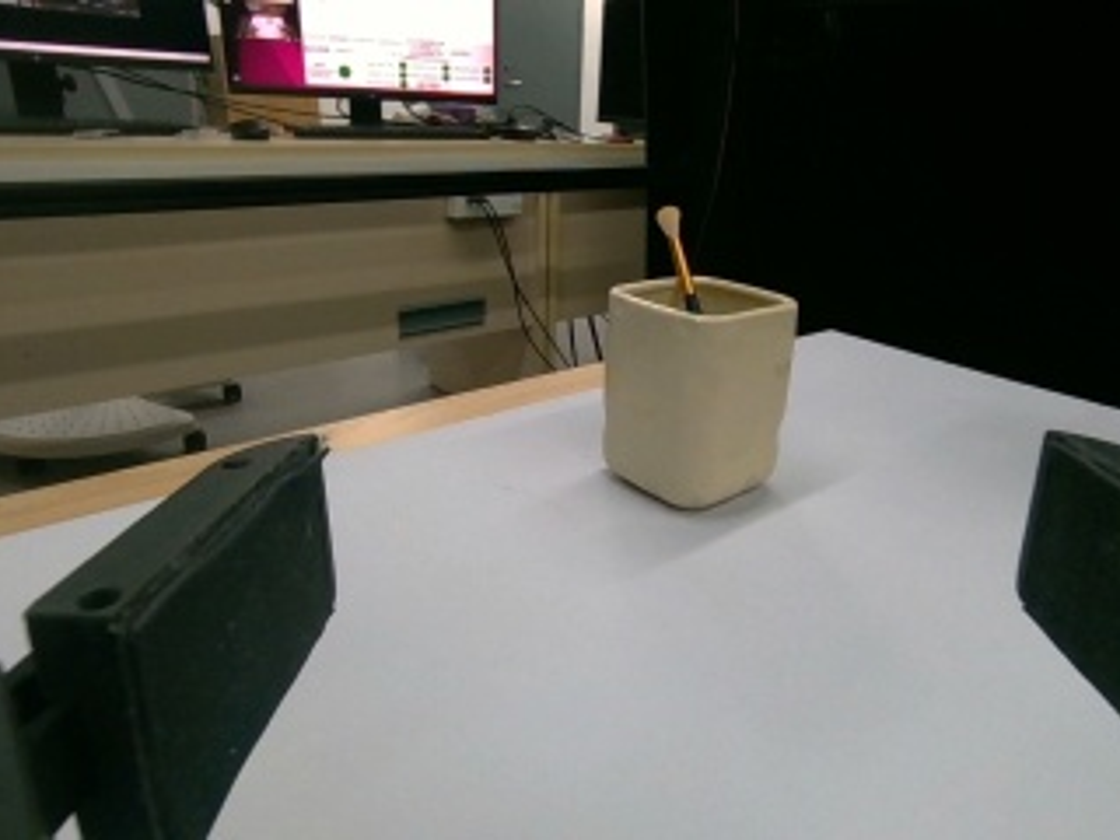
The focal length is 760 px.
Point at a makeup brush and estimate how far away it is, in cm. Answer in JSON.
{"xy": [666, 218], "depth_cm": 45.1}
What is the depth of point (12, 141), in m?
1.146
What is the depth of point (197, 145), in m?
1.279
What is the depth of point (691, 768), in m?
0.248
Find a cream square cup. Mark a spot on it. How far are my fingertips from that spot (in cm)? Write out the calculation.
Where the fingertips would meet: pixel (657, 470), depth ≈ 11.4 cm
Cream square cup: pixel (698, 365), depth ≈ 37.0 cm
Ahead = object depth - fingertip depth = 37.0 - 11.4 = 25.6 cm
Right of the fingertips ≈ 4.2 cm
Down from the fingertips ≈ -3.4 cm
Straight-line distance = sqrt(ahead^2 + right^2 + down^2) = sqrt(25.6^2 + 4.2^2 + (-3.4)^2) = 26.2 cm
